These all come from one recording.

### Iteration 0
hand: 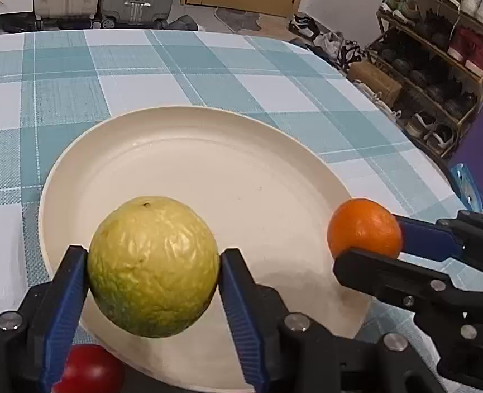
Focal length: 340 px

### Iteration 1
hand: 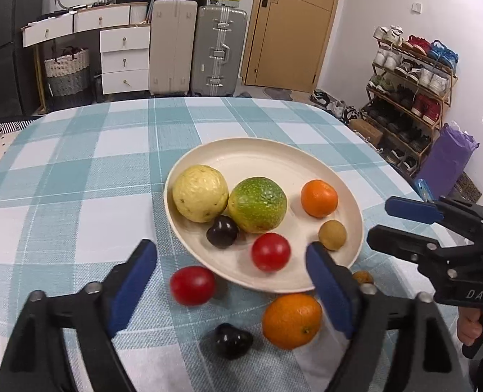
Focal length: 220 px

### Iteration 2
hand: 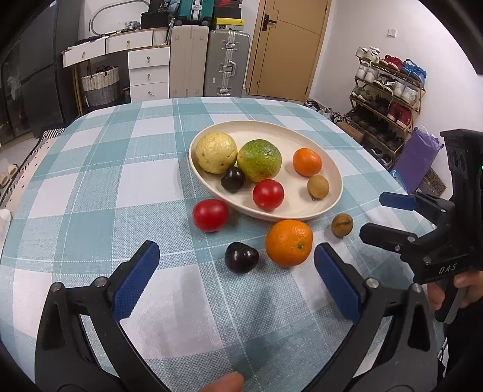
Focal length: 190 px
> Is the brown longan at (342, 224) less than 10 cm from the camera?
No
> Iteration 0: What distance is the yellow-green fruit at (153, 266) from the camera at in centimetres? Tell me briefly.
9.7 cm from the camera.
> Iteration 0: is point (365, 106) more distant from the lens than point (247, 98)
Yes
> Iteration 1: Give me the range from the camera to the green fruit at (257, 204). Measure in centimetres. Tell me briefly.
The green fruit at (257, 204) sits about 16.4 cm away.
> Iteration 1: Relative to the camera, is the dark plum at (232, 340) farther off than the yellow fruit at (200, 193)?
No
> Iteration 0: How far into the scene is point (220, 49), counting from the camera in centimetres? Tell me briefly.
Approximately 40.7 cm.
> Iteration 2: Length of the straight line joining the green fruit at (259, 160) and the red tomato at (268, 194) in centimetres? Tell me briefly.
Close to 3.6 cm.
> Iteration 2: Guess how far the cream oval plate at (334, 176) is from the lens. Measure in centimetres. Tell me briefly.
The cream oval plate at (334, 176) sits about 22.5 cm away.
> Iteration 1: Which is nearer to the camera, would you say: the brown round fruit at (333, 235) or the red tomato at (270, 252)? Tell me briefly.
The red tomato is closer to the camera.
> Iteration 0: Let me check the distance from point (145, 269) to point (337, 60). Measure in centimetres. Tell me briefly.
roughly 187.0 cm
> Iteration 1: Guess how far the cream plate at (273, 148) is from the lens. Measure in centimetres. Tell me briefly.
Roughly 27.7 cm.
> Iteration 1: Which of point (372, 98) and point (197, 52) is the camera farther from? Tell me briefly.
Point (372, 98) is deeper.
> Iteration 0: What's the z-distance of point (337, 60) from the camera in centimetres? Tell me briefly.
171.8 cm from the camera.
